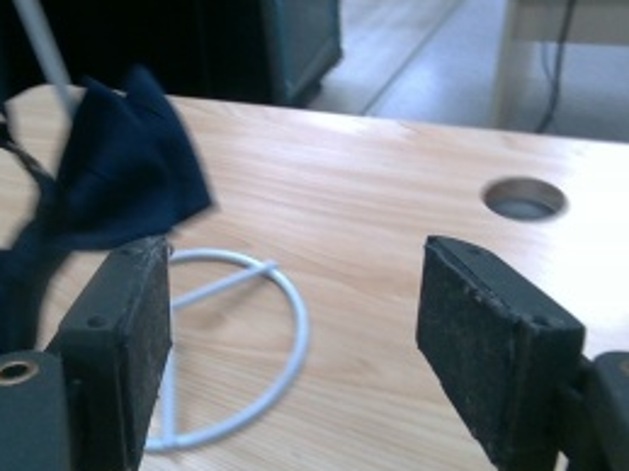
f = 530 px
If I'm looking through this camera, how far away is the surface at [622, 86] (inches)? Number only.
69.8
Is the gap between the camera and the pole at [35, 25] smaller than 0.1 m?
Nope
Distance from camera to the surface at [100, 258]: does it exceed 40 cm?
Nope
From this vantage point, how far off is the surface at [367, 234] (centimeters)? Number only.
33.8
